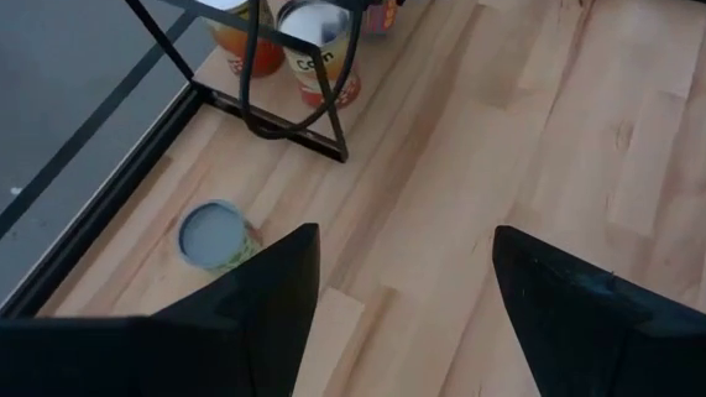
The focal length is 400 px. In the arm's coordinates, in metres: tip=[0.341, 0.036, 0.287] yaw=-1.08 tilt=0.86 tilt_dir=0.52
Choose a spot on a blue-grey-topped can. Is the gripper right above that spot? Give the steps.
Blue-grey-topped can: at (218, 235)
Going straight down, the gripper lands at: (401, 355)
Offset right in the picture ≈ -0.169 m
Offset up in the picture ≈ 0.097 m
Picture right, in the arm's axes = (cos(yaw), sin(yaw)) = (cos(-1.08), sin(-1.08)) = (0.471, -0.882)
Picture up, in the arm's axes = (-sin(yaw), cos(yaw)) = (0.882, 0.471)
Move = offset right × picture right + offset up × picture up = -0.169 × (0.471, -0.882) + 0.097 × (0.882, 0.471) = (0.006, 0.195) m
Target = tip + move = (0.341, 0.036) + (0.006, 0.195) = (0.347, 0.231) m
Distance to move = √(0.006² + 0.195²) = 0.195 m
Lined up (within 0.02 m)? 0.195 ≥ 0.02, so no
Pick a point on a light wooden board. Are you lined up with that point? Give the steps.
Light wooden board: at (558, 116)
Going straight down, the gripper lands at: (401, 355)
Offset right in the picture ≈ 0.190 m
Offset up in the picture ≈ 0.253 m
Picture right, in the arm's axes = (cos(yaw), sin(yaw)) = (cos(-1.08), sin(-1.08)) = (0.471, -0.882)
Picture up, in the arm's axes = (-sin(yaw), cos(yaw)) = (0.882, 0.471)
Move = offset right × picture right + offset up × picture up = 0.190 × (0.471, -0.882) + 0.253 × (0.882, 0.471) = (0.313, -0.048) m
Target = tip + move = (0.341, 0.036) + (0.313, -0.048) = (0.654, -0.012) m
Distance to move = √(0.313² + (-0.048)²) = 0.317 m
Lined up (within 0.02 m)? 0.317 ≥ 0.02, so no
